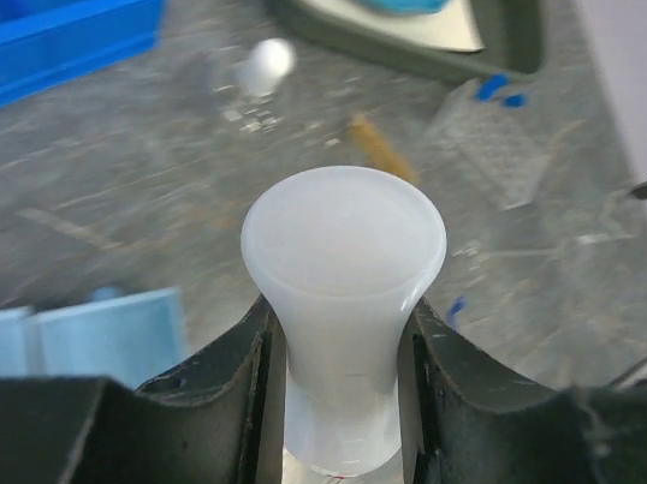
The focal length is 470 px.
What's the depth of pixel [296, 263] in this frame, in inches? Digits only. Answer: 5.0
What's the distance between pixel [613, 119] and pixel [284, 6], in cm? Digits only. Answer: 53.8
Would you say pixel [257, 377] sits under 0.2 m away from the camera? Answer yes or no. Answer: yes
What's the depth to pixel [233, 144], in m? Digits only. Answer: 0.406
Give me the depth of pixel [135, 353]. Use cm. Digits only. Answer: 29.8
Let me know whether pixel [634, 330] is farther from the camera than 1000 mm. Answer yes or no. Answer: no
